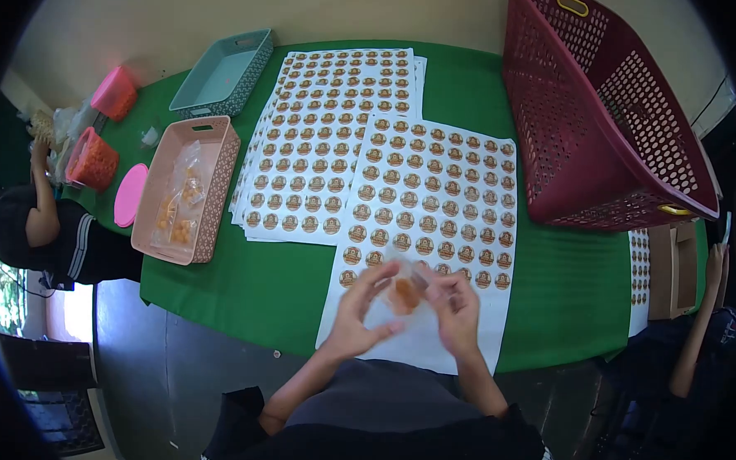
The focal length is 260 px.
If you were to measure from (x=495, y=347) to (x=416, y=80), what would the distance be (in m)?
0.592

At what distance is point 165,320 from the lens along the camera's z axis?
1166mm

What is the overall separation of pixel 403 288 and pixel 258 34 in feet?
2.613

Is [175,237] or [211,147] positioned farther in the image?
[211,147]

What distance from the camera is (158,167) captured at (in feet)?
1.476

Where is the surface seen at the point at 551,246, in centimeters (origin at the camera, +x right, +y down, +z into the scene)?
(35.3, 3.5, 39.5)

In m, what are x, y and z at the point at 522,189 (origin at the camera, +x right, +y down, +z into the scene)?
(0.310, -0.078, 0.436)

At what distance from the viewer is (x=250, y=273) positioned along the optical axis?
1.428ft

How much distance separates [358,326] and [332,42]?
0.725 m

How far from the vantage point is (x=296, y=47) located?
1.903ft

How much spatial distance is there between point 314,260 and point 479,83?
1.866 feet

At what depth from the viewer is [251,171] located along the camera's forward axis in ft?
1.579

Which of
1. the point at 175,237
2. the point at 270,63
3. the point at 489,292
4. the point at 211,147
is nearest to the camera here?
the point at 489,292

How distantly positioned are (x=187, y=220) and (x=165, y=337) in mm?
1349

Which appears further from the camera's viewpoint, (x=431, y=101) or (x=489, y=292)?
(x=431, y=101)

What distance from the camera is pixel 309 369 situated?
11.01 inches

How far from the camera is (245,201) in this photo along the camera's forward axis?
0.465 metres

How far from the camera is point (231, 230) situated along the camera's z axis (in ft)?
1.492

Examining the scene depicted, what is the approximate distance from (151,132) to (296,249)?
24.26 inches

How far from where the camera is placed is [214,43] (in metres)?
0.525

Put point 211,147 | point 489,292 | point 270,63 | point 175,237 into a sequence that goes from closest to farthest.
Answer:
point 489,292 < point 175,237 < point 211,147 < point 270,63

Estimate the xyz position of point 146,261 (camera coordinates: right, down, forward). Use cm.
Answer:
(-54.6, 8.6, 44.5)
